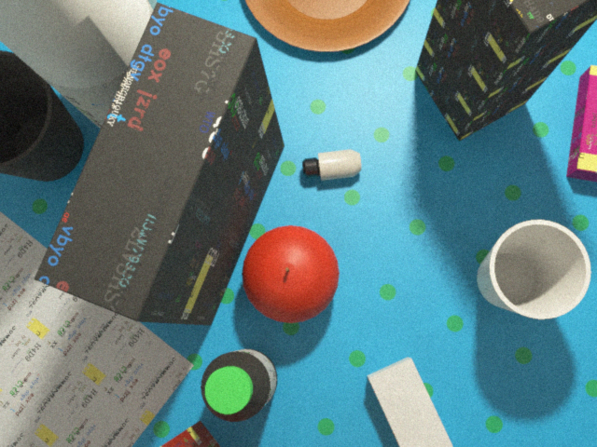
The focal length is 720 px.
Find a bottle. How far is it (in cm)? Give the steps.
Pixel: (239, 385)
Endpoints: (214, 359), (262, 407)
Span in pixels = √((262 − 214)² + (407 − 359)²) = 68 px
Physical span ≈ 4.7 cm
Depth = focal length × physical span ÷ span in pixels = 720 × 4.7 ÷ 68 = 49.8 cm
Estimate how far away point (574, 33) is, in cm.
44.2
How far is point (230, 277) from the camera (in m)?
0.593
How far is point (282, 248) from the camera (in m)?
0.529
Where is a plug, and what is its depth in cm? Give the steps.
Pixel: (333, 165)
Endpoints: (302, 168), (360, 162)
Span in pixels = √((360 − 302)² + (168 − 162)²) = 58 px
Physical span ≈ 4.7 cm
Depth = focal length × physical span ÷ span in pixels = 720 × 4.7 ÷ 58 = 58.3 cm
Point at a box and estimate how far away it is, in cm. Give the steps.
Pixel: (171, 176)
Endpoints: (118, 313), (234, 30)
Span in pixels = √((234 − 118)² + (313 − 30)²) = 306 px
Physical span ≈ 16.1 cm
Depth = focal length × physical span ÷ span in pixels = 720 × 16.1 ÷ 306 = 37.9 cm
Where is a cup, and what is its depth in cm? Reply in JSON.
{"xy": [535, 270], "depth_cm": 57.2}
